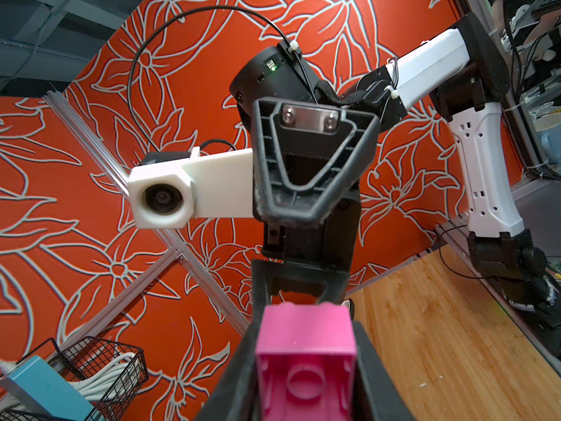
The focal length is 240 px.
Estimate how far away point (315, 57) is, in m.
0.634
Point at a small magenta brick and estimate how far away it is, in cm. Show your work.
Location: (305, 344)
Opposite edges: (256, 361), (355, 361)
Size in the image = 355 - 256 = 99 px
Real size: about 3.0 cm
Depth = focal length * real size / size in the image = 240 * 3.0 / 99 = 7.3 cm
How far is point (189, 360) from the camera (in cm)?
69.0
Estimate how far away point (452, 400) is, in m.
0.377
